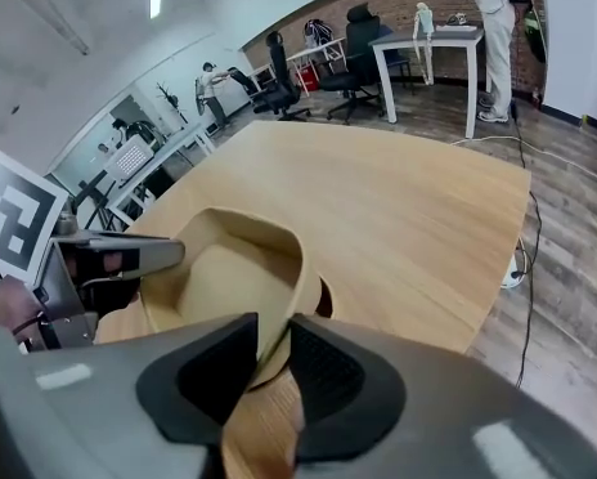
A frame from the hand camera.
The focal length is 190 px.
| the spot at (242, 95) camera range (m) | 3.884 |
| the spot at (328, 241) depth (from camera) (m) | 0.225 |
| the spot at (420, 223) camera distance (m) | 0.193 |
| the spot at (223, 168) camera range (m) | 0.466 |
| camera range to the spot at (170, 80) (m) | 2.784 |
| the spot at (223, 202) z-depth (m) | 0.362 |
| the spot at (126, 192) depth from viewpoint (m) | 1.233 |
